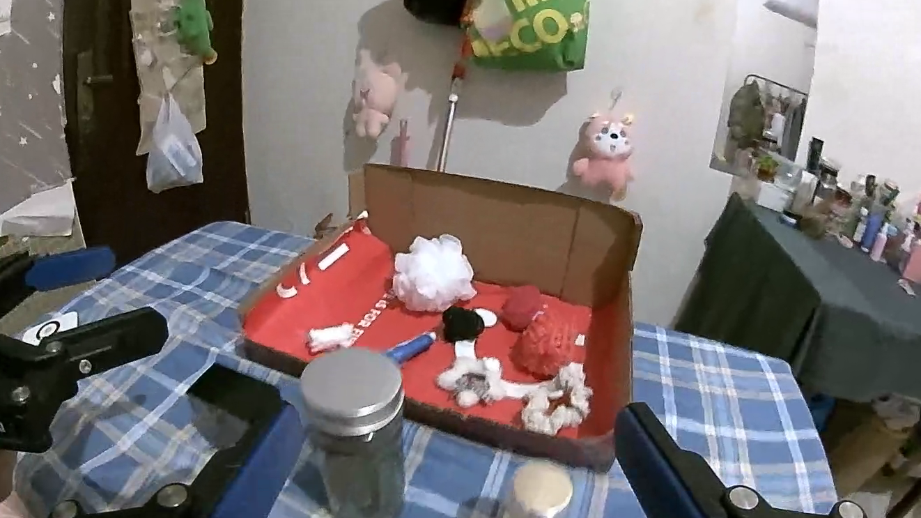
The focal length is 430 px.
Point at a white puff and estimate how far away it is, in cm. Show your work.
Location: (435, 273)
Opposite edges: (429, 238), (435, 312)
Size in the image = √((435 − 429)² + (312 − 238)²) = 74 px
True size ≈ 8.6 cm
Depth = focal length × true size ÷ size in the image = 430 × 8.6 ÷ 74 = 50.0 cm
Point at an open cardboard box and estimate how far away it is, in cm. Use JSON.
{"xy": [501, 221], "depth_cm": 52.5}
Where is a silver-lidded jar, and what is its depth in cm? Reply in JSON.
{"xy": [358, 437], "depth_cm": 21.3}
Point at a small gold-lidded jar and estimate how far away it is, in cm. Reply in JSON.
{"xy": [529, 514], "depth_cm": 21.5}
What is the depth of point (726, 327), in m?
0.992
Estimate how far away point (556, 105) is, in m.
1.202
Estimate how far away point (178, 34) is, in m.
1.045
